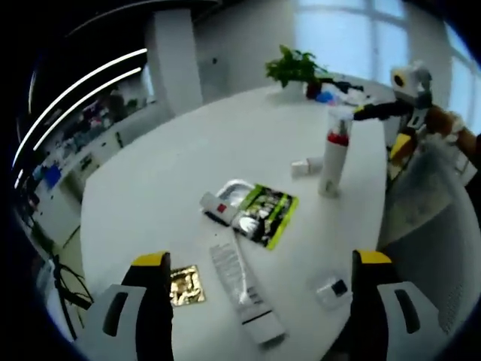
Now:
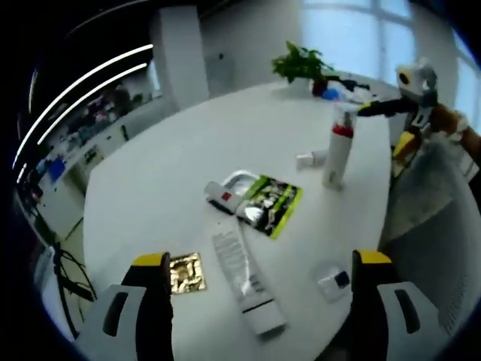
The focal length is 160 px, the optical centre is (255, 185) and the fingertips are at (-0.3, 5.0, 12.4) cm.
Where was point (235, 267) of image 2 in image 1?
[232, 279]
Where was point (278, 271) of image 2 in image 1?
[275, 281]
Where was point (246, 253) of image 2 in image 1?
[243, 265]
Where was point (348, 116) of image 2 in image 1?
[343, 125]
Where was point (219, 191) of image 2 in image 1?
[215, 203]
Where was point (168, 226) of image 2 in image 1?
[165, 238]
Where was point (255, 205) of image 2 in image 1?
[251, 216]
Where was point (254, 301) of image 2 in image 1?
[253, 313]
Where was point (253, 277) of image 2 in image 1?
[251, 289]
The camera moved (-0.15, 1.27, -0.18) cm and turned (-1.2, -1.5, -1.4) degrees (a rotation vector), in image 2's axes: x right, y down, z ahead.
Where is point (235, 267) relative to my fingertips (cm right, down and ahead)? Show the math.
In image 1: (232, 279)
Lens distortion: too large to triangulate
Estimated depth ≈ 18.5 cm
Right of the camera ≈ -2.7 cm
Down from the camera ≈ 10.5 cm
From the fingertips = (right, down, depth) - fingertips = (-2.7, 10.5, 18.5) - (-0.3, 5.0, 12.4) = (-2.4, 5.5, 6.1) cm
Between the fingers? no
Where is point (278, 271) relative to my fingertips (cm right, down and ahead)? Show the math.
In image 1: (275, 281)
Lens distortion: too large to triangulate
Estimated depth ≈ 19.8 cm
Right of the camera ≈ 3.1 cm
Down from the camera ≈ 12.0 cm
From the fingertips = (right, down, depth) - fingertips = (3.1, 12.0, 19.8) - (-0.3, 5.0, 12.4) = (3.4, 7.0, 7.4) cm
Between the fingers? no
